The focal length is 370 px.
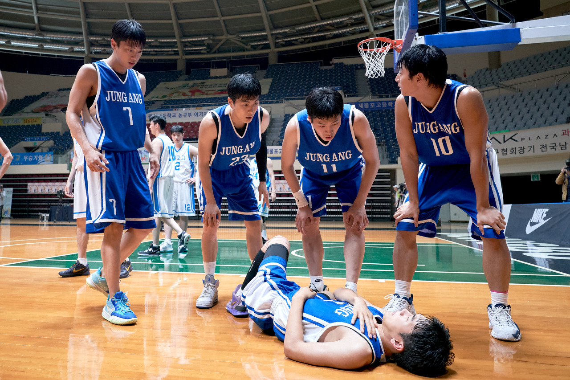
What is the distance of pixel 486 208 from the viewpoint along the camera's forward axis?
2092mm

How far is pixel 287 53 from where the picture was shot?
23.8 meters

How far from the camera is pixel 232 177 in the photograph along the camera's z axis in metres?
3.01

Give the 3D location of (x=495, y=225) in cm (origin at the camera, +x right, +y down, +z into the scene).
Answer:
(118, 20, 205)

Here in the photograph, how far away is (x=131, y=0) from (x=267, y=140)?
11.0 meters

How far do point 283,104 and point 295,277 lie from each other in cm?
1688

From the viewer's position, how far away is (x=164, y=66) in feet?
83.2

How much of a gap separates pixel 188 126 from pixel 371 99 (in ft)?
32.0

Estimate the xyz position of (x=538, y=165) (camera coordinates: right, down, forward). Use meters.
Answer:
(9.53, -0.94, 13.74)

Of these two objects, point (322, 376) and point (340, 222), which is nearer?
point (322, 376)

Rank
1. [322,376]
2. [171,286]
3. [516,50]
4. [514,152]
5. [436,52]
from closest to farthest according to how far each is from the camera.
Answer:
[322,376], [436,52], [171,286], [514,152], [516,50]

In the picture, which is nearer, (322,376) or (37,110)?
(322,376)

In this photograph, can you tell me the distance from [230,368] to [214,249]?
4.69 ft

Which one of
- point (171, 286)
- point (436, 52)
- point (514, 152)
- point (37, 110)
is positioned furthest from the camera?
point (37, 110)

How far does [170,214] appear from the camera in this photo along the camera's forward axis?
5824 mm

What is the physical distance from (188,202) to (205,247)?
3.22 m

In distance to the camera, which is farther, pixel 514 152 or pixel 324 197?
pixel 514 152

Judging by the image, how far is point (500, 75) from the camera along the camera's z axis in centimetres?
1705

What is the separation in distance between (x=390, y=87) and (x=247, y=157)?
60.0ft

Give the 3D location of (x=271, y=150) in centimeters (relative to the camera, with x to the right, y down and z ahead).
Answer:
(-60, -179, 1669)

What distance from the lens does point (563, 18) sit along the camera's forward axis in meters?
4.44

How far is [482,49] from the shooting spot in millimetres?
4852

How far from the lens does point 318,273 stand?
9.02 ft
